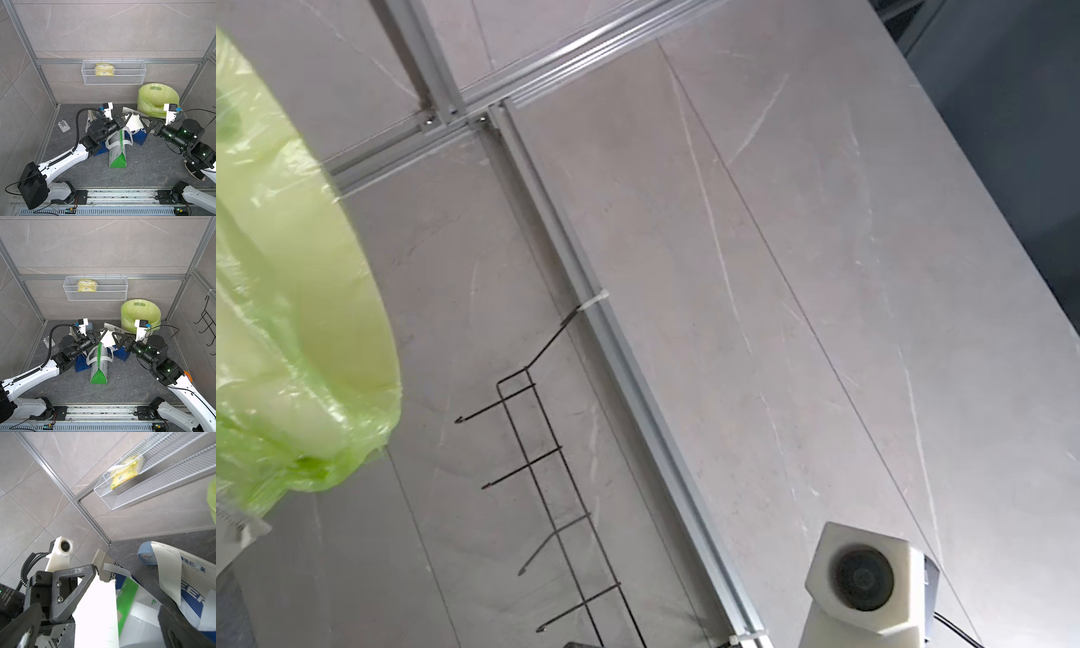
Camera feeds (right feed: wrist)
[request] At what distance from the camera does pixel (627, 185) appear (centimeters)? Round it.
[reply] Roughly 75 centimeters from the viewpoint.
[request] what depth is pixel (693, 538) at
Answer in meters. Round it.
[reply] Looks like 0.64 meters.
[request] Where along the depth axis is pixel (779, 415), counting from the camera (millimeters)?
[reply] I'd say 702 millimeters.
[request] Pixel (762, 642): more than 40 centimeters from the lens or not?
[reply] yes
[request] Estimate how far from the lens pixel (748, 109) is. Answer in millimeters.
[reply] Maybe 783 millimeters.
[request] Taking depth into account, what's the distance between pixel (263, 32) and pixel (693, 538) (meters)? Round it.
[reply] It comes to 0.62 meters.
